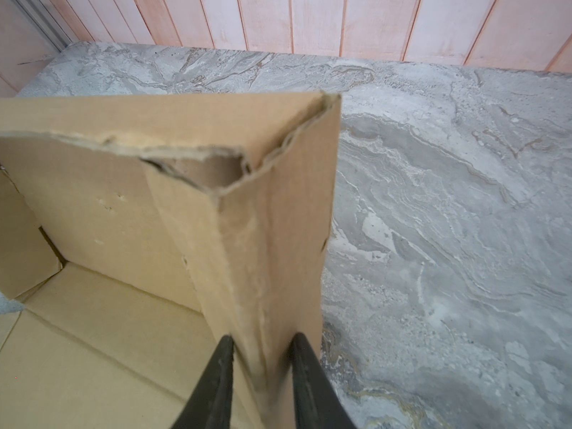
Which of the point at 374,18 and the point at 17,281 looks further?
the point at 374,18

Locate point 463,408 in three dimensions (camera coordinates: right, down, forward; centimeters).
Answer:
(10.9, 11.3, 16.4)

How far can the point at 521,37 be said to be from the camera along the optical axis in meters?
0.26

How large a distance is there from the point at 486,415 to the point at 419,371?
0.04 m

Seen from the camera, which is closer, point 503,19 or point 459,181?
point 459,181

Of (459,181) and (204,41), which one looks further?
(204,41)

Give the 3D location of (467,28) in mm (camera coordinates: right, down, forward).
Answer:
(187, -183, 270)

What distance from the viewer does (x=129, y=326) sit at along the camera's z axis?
0.670ft

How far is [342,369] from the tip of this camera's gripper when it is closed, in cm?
11.2

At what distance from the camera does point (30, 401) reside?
18.1 cm

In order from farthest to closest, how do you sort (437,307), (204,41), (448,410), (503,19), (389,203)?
(204,41) → (503,19) → (389,203) → (437,307) → (448,410)

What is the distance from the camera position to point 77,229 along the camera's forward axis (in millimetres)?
194

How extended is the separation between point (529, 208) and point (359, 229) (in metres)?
0.13

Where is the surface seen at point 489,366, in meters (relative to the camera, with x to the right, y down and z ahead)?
(0.131, 0.092, 0.172)

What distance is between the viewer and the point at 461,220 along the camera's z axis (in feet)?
0.71

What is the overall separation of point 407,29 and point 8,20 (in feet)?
2.40

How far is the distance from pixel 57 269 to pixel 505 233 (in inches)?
16.39

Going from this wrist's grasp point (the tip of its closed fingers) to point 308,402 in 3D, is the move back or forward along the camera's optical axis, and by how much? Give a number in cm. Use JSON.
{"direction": "back", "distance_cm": 2.9}

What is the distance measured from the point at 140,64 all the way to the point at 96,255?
0.35 metres

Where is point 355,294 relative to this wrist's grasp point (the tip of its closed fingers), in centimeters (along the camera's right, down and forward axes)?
(6.5, 1.0, 10.4)

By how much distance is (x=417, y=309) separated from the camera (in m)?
0.19

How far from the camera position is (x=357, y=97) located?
291 millimetres

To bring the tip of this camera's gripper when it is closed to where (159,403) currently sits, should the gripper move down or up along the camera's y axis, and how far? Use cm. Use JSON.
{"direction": "down", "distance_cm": 8.8}

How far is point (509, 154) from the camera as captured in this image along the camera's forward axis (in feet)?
0.78

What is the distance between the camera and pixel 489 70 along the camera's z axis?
28.2cm

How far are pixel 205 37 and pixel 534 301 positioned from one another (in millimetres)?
491

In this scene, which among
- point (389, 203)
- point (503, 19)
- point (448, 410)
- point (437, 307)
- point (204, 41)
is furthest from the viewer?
point (204, 41)
